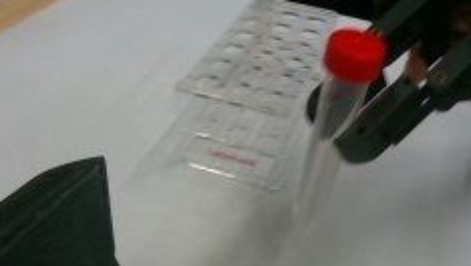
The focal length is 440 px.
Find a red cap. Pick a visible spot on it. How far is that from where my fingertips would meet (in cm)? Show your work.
Where the fingertips would meet: pixel (314, 188), depth ≈ 11.4 cm
Red cap: pixel (357, 49), depth ≈ 15.2 cm
Ahead = object depth − fingertip depth = 15.2 − 11.4 = 3.8 cm
Right of the fingertips ≈ 1.8 cm
Down from the fingertips ≈ -4.6 cm
Total distance = √(ahead² + right² + down²) = √(3.8² + 1.8² + (-4.6)²) = 6.2 cm
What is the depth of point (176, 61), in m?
0.441
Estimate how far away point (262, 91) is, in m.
0.296
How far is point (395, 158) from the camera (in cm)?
36.4
